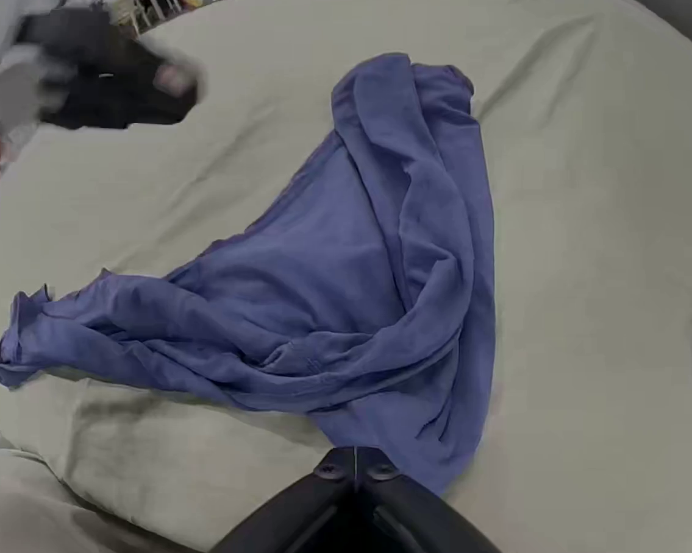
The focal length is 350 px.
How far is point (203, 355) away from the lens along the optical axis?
233 millimetres

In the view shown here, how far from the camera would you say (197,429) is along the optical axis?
0.701 ft

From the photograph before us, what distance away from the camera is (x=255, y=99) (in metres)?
0.431

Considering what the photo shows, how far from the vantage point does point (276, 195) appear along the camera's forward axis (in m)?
0.314

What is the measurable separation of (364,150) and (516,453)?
27.0 cm

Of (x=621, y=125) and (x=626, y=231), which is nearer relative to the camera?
(x=626, y=231)

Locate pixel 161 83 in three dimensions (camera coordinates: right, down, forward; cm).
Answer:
(-12.9, -13.7, 19.9)

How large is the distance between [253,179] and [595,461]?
36.7 cm

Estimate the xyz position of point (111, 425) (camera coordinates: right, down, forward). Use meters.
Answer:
(-0.194, 0.119, 0.225)

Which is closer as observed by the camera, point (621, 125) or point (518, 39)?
point (621, 125)

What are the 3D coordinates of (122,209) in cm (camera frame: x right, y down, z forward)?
(-27.7, -8.7, 37.1)

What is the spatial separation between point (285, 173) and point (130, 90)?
169mm

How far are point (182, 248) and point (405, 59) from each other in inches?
11.35

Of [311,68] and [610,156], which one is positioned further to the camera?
[311,68]

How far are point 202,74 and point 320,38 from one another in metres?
0.226

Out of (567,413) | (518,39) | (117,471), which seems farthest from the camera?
(518,39)

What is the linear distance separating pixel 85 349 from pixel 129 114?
203 mm

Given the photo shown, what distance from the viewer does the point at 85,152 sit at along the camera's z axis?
1.698 ft

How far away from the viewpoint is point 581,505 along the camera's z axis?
0.462 feet

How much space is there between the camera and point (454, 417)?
0.184 metres

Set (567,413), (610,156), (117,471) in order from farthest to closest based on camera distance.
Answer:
(610,156), (117,471), (567,413)

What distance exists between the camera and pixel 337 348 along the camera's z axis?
0.212 metres

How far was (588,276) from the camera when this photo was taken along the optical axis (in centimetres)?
21.3
